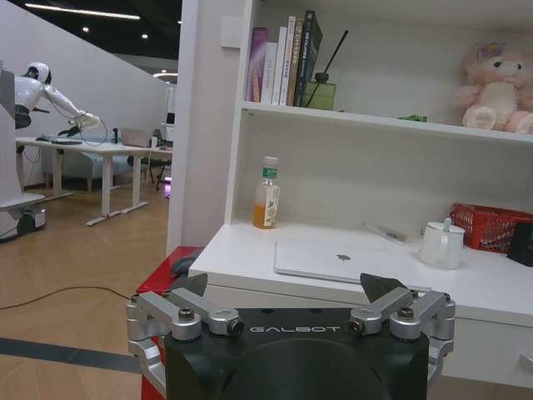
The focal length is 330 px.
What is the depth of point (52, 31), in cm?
422.2
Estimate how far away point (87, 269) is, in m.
2.228
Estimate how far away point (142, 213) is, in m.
3.722
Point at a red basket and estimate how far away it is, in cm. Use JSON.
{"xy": [490, 226], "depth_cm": 95.4}
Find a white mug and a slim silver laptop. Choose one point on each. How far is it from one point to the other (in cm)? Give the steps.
White mug: at (440, 243), depth: about 76.8 cm
Slim silver laptop: at (341, 261), depth: about 71.2 cm
Offset across the image: about 25.2 cm
Depth offset = 76.8 - 71.2 = 5.6 cm
Distance = sqrt(offset across the image^2 + depth offset^2) = sqrt(25.2^2 + 5.6^2) = 25.8 cm
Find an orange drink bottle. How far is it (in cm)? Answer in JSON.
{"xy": [265, 194], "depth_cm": 92.0}
